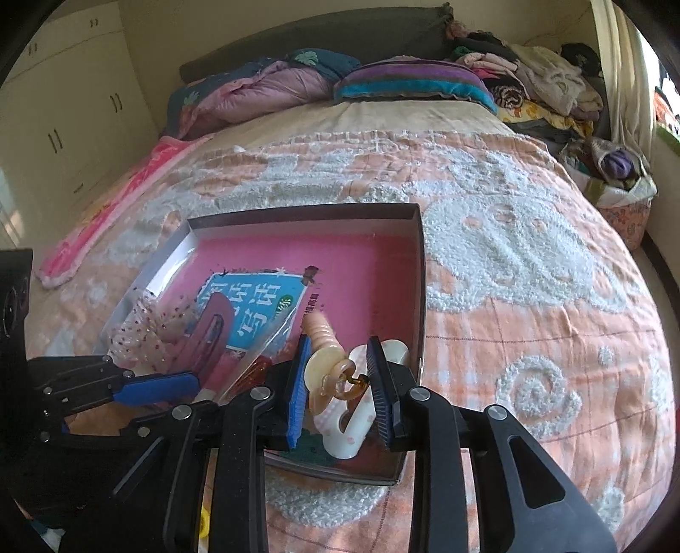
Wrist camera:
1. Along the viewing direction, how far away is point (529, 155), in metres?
about 0.357 metres
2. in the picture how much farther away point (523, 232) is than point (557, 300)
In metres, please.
about 0.065 metres
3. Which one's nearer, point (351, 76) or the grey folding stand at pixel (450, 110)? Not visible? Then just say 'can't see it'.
can't see it
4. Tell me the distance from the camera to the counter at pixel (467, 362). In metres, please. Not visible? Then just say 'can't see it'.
can't see it
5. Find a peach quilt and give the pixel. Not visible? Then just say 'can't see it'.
(531, 306)
